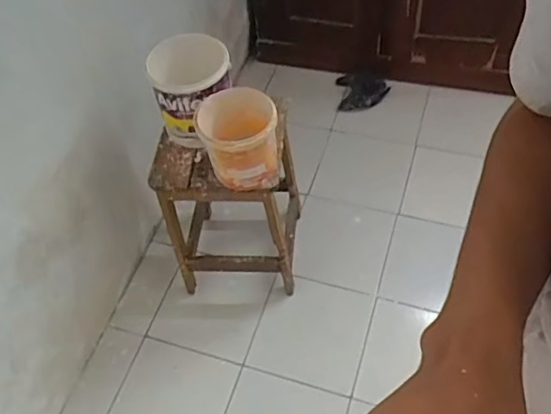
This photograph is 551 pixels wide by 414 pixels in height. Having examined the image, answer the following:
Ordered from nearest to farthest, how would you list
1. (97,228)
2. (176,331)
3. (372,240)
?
(97,228) < (176,331) < (372,240)

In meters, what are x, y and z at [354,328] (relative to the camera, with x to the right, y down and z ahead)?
(0.220, 0.341, 1.565)

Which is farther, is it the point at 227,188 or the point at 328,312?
the point at 328,312

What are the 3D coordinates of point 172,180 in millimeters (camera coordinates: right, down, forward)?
(-235, -60, 1278)

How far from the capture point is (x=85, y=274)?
1.457 m

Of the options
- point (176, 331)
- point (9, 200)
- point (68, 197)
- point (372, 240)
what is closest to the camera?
point (9, 200)

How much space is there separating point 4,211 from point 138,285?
57.0 cm

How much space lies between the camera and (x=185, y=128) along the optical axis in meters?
1.249

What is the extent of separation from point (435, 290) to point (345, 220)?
0.354 metres

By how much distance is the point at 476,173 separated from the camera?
1831mm

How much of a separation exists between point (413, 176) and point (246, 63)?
0.852m

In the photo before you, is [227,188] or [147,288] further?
[147,288]

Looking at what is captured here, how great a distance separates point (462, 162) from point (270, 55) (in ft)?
2.671

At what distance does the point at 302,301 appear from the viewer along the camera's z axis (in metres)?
1.603

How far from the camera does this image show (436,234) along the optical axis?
1.699 m

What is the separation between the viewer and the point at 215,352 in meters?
1.567

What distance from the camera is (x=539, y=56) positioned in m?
0.326

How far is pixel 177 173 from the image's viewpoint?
4.235 ft

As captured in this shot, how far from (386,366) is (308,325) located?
236 millimetres

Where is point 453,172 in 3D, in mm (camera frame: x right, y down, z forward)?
(581, -113, 1827)

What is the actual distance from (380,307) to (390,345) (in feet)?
0.361

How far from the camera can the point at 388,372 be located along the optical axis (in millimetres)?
1500

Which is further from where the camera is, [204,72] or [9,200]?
[204,72]
